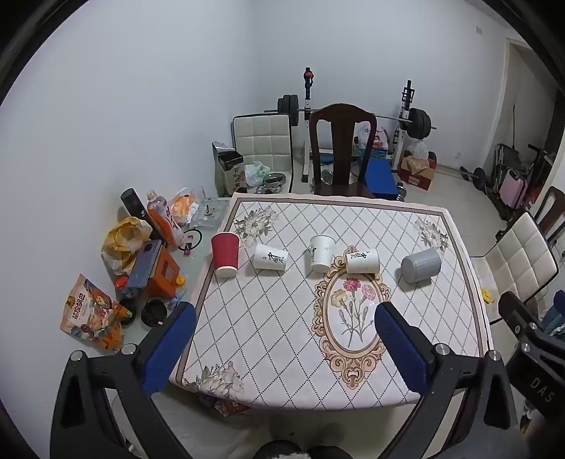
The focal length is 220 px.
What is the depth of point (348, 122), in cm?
113.0
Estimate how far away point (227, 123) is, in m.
1.275
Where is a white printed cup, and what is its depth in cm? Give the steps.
Position in the image: (270, 257)
Edge pixels: (253, 255), (287, 263)
Span in pixels = sqrt((287 - 253)^2 + (263 - 255)^2) = 35 px
Physical span: about 9.2 cm
Depth = focal length * physical span / span in pixels = 220 * 9.2 / 35 = 57.8 cm
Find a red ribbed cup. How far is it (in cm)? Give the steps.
Position in the image: (226, 255)
Edge pixels: (225, 232), (225, 278)
Span in pixels = 278 - 232 = 46 px
Physical span: about 13.3 cm
Depth = focal length * physical span / span in pixels = 220 * 13.3 / 46 = 63.6 cm
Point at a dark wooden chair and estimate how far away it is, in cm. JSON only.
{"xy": [341, 148], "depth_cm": 123.9}
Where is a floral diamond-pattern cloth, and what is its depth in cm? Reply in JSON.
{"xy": [283, 335], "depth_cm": 49.1}
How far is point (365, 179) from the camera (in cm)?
171.5
